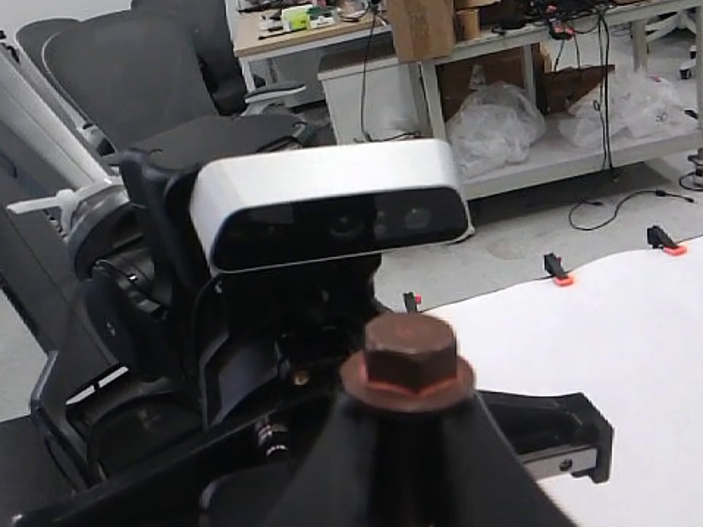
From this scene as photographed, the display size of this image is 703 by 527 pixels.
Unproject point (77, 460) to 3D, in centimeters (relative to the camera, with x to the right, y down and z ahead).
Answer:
(-16.4, 11.7, 45.4)

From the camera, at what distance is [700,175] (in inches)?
96.65

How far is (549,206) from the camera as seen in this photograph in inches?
99.61

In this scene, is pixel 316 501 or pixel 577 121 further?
pixel 577 121

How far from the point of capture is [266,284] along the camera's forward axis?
203 millimetres

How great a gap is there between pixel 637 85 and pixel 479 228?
29.59 inches

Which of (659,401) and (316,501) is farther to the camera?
(659,401)

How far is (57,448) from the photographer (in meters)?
0.45

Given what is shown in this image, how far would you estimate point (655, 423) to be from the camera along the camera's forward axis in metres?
0.55

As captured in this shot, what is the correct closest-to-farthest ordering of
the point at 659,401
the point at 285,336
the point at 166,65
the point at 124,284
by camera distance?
1. the point at 285,336
2. the point at 124,284
3. the point at 659,401
4. the point at 166,65

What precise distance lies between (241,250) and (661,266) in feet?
2.15

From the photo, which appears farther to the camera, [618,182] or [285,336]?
[618,182]

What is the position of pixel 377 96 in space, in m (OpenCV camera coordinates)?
(0.096, -0.608, 2.593)

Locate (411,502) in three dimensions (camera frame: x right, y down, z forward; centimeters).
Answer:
(0.8, 3.3, 10.1)

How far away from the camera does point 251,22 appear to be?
3168 millimetres

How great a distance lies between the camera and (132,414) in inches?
18.05

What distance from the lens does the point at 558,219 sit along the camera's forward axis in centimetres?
242.6

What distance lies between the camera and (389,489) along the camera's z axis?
100mm

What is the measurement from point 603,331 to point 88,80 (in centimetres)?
188.7

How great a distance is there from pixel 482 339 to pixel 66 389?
15.00 inches

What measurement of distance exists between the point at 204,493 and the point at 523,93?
8.288ft

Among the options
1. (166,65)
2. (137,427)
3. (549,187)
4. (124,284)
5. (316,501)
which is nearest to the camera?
(316,501)

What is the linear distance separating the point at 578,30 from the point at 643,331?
1773 millimetres
